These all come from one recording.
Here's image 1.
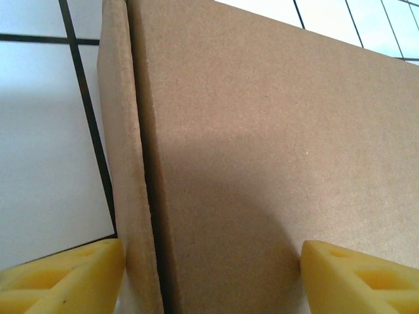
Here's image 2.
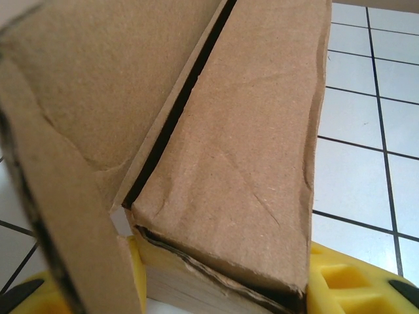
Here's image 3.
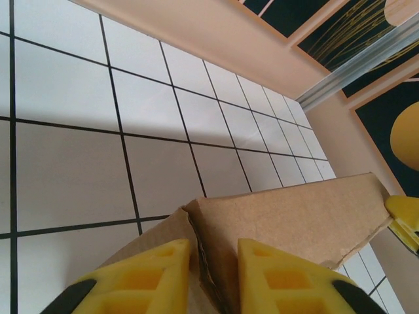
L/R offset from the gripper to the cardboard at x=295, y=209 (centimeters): right 5
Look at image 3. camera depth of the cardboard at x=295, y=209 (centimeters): 15
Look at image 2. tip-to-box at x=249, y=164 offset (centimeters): right 1, up 3 and forward 0
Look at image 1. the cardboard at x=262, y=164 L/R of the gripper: right
